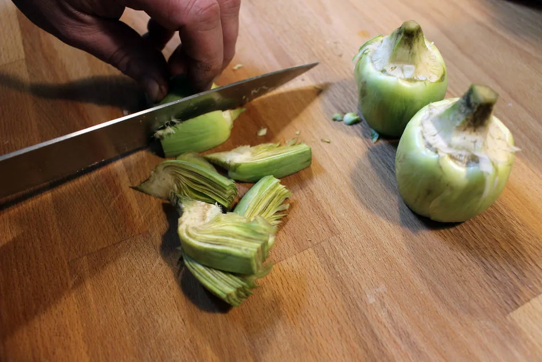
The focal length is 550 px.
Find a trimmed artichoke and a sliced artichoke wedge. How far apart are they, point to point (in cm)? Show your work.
Trimmed artichoke: at (454, 157), depth ≈ 29.6 cm
Sliced artichoke wedge: at (263, 160), depth ≈ 34.6 cm
Offset in the image plane ≈ 10.5 cm
Depth offset = 34.6 - 29.6 = 5.0 cm
Distance = sqrt(offset in the image plane^2 + depth offset^2) = sqrt(10.5^2 + 5.0^2) = 11.6 cm
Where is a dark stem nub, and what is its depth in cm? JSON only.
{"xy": [407, 43], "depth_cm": 33.1}
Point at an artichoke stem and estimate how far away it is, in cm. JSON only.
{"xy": [477, 106], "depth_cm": 28.2}
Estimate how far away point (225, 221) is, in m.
0.315
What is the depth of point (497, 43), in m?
0.427
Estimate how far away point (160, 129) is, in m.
0.359
